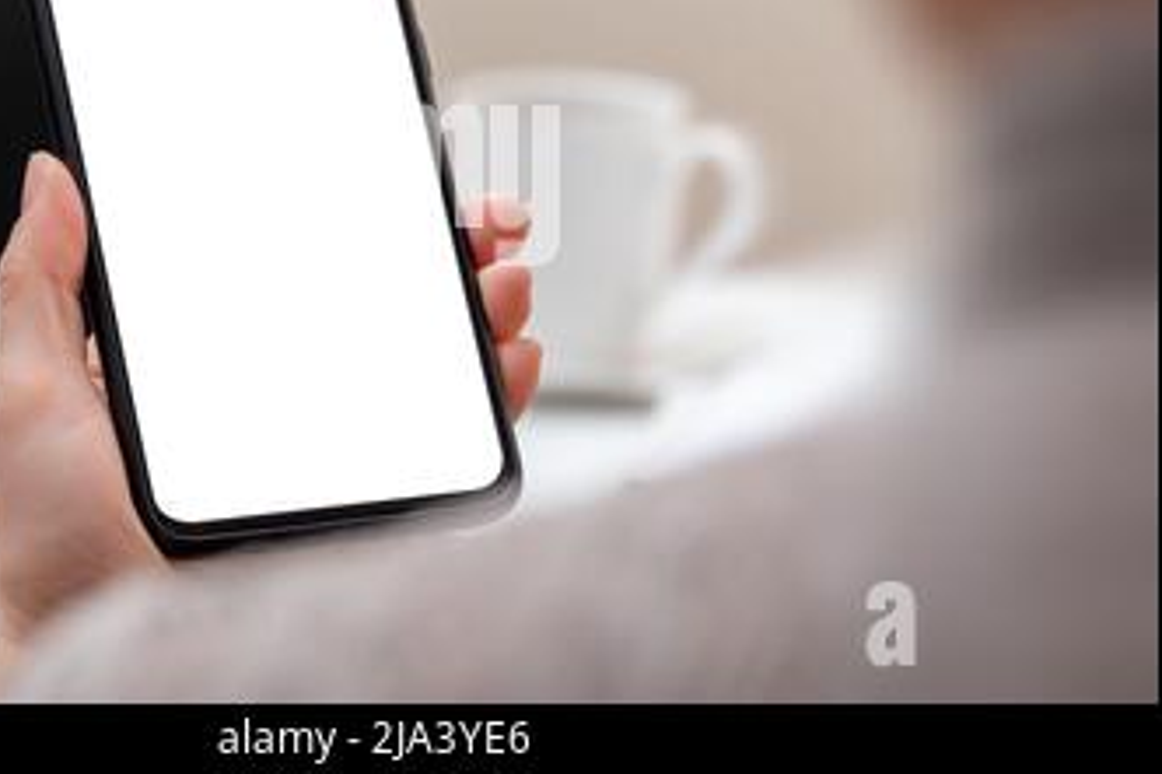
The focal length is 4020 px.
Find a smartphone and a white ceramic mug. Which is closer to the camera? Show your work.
Smartphone: pixel (257, 162), depth ≈ 85.5 cm
White ceramic mug: pixel (603, 201), depth ≈ 116.5 cm
Comparison: 85.5 < 116.5
Closer to the camera: smartphone
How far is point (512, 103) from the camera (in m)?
1.153
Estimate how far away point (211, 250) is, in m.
0.844
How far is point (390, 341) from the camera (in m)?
0.849
